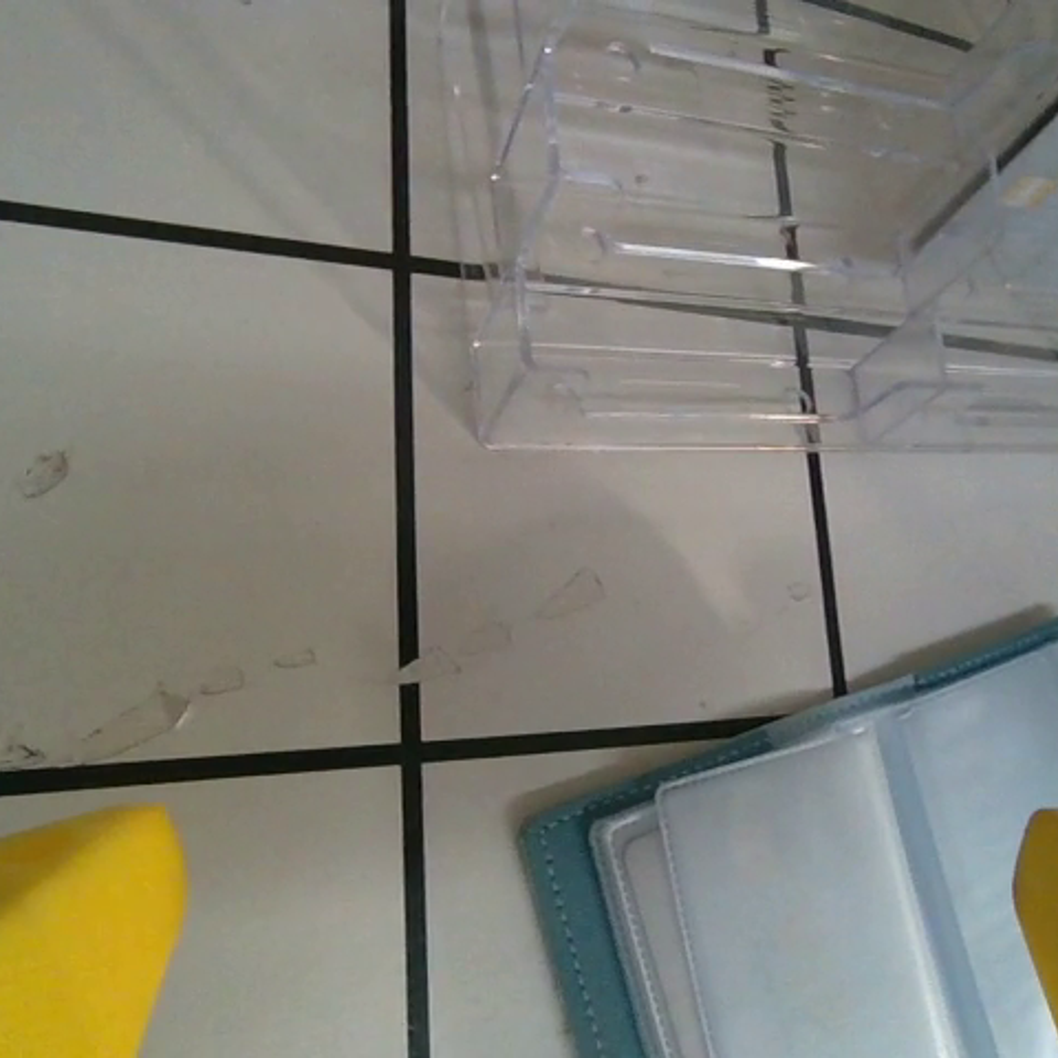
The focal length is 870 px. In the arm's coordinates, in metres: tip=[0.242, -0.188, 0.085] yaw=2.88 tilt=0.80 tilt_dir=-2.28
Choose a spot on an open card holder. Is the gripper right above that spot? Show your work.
Open card holder: pixel (854, 860)
Spot straight below the gripper: (427, 807)
Offset right in the image ≈ 0.088 m
Offset up in the image ≈ -0.013 m
Image right, in the arm's axes = (cos(yaw), sin(yaw)) = (cos(2.88), sin(2.88)) = (-0.966, 0.259)
Image up, in the arm's axes = (-sin(yaw), cos(yaw)) = (-0.259, -0.966)
Move = offset right · image right + offset up · image up = 0.088 · (-0.966, 0.259) + (-0.013) · (-0.259, -0.966) = (-0.082, 0.035) m
Target = tip + move = (0.242, -0.188) + (-0.082, 0.035) = (0.160, -0.153) m
Length of the move = √((-0.082)² + 0.035²) = 0.089 m
Lined up (within 0.02 m)? 0.089 ≥ 0.02, so no
